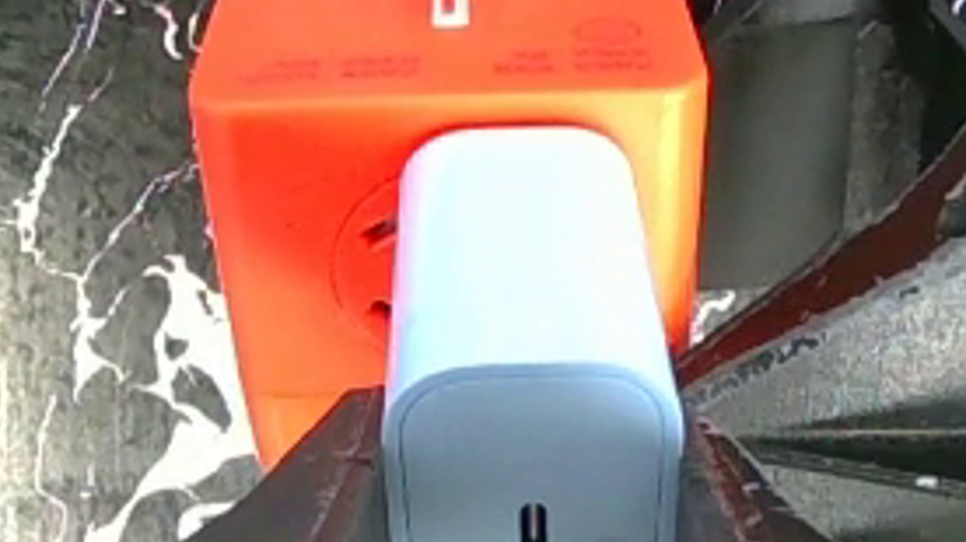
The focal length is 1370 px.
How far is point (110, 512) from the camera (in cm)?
25.0
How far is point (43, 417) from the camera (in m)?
0.24
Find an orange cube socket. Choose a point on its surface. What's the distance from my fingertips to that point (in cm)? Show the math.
Where the fingertips would meet: at (540, 438), depth ≈ 14.9 cm
Orange cube socket: at (369, 36), depth ≈ 16.4 cm
Ahead = object depth − fingertip depth = 16.4 − 14.9 = 1.5 cm
Right of the fingertips ≈ -2.1 cm
Down from the fingertips ≈ -4.6 cm
Distance = √(ahead² + right² + down²) = √(1.5² + (-2.1)² + (-4.6)²) = 5.3 cm
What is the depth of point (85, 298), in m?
0.24
